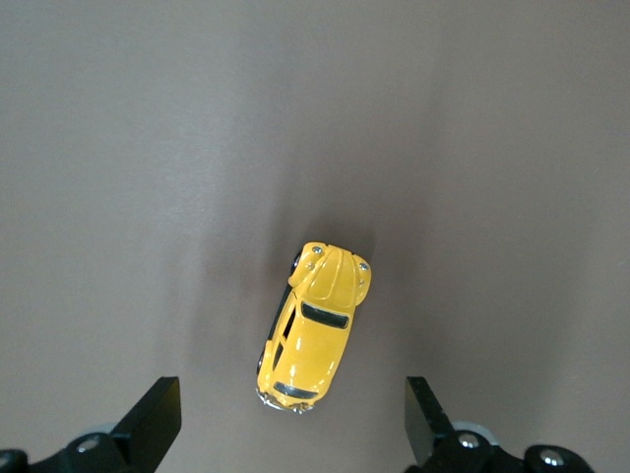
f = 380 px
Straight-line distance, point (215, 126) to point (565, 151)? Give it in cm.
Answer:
About 23.4 centimetres.
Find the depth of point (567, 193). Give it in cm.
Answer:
About 26.4 centimetres.
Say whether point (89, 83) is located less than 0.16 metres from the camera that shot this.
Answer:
No.
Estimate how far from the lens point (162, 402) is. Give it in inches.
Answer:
About 5.3 inches.
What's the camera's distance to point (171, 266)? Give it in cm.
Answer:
About 23.6 centimetres.
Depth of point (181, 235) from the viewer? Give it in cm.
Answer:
About 23.4 centimetres.
